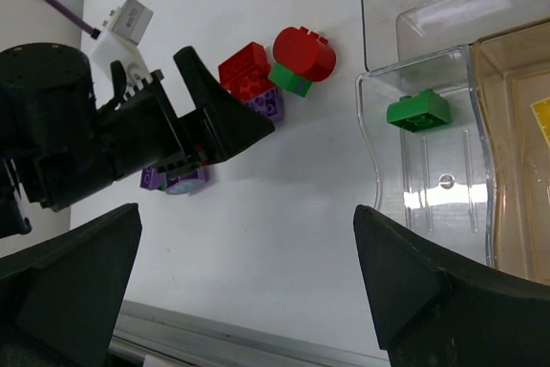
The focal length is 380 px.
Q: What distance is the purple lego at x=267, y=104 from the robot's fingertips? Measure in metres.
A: 0.273
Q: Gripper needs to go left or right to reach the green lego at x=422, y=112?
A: right
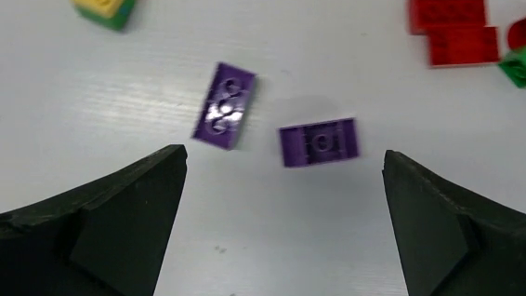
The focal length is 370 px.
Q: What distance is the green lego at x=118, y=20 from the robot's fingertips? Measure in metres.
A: 0.218
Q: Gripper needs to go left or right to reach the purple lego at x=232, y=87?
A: left
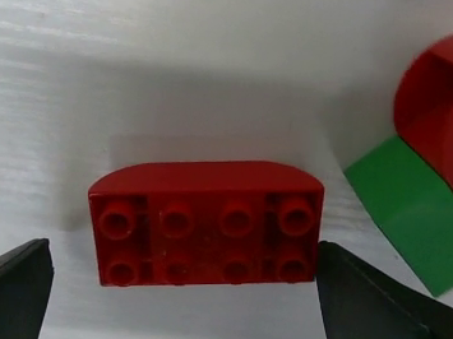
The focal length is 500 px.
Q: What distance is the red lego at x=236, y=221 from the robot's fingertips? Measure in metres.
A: 0.024
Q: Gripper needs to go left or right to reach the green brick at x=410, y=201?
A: right
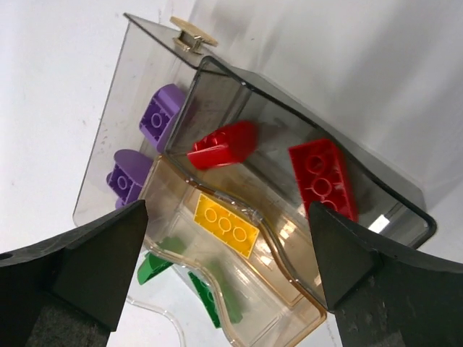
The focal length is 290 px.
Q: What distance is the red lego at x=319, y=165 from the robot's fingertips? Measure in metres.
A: 0.076
